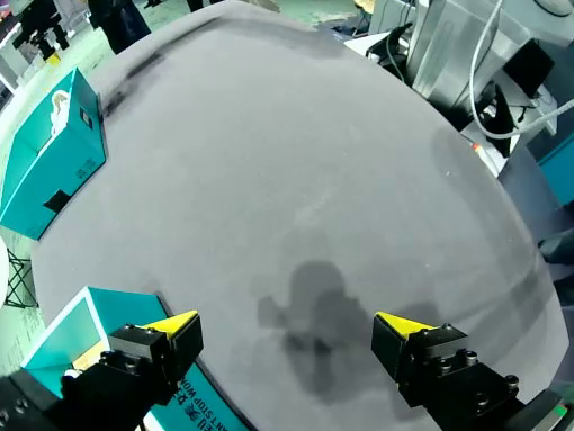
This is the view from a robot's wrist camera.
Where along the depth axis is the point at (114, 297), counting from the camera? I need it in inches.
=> 8.0
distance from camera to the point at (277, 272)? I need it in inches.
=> 12.1
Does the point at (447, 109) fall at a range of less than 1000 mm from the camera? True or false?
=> true
